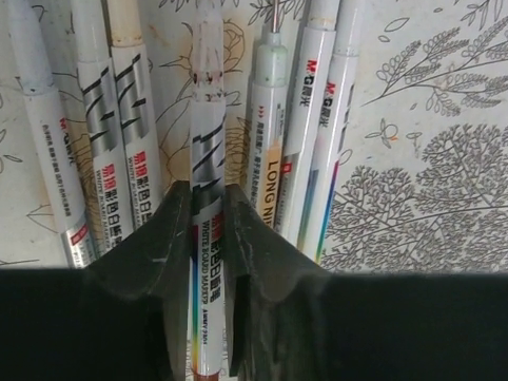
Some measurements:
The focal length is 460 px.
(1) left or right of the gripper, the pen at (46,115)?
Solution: left
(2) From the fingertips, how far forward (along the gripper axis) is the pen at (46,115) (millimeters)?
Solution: 6 mm
